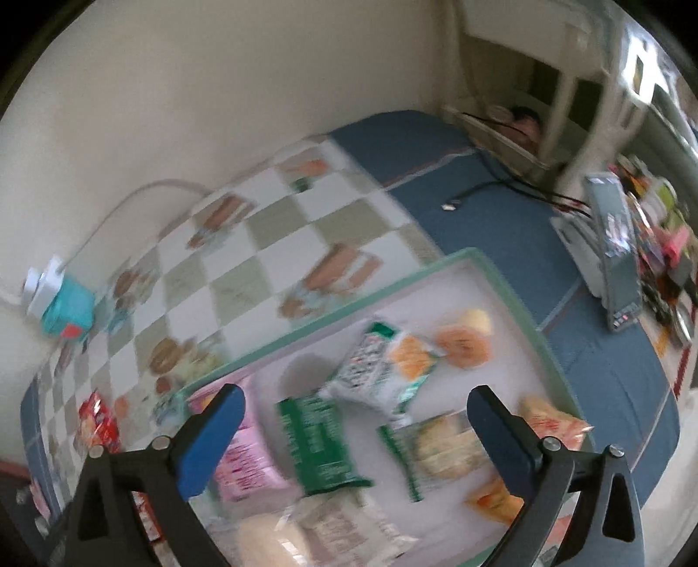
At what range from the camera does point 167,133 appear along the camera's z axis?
0.733ft

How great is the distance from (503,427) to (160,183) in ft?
1.41

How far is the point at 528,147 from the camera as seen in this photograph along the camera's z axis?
298 millimetres

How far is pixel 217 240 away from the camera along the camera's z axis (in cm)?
28.9

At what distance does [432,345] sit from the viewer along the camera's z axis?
18.8cm

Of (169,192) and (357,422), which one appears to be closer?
(357,422)

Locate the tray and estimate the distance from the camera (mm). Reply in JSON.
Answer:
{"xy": [500, 320], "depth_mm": 207}

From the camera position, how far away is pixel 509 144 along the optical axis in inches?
11.99

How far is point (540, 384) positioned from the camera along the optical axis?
179mm

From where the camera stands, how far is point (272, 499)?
0.17 m

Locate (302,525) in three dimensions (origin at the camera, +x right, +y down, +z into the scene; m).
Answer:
(-0.038, 0.162, 0.148)

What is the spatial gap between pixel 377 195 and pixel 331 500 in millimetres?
296

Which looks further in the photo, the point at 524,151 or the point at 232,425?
the point at 524,151

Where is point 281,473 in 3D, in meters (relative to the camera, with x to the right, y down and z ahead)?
(-0.058, 0.132, 0.179)

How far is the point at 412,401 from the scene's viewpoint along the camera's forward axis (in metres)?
0.19

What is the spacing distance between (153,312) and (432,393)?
0.32 metres

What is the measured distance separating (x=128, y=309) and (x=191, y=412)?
214mm

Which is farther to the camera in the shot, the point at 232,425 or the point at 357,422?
the point at 357,422
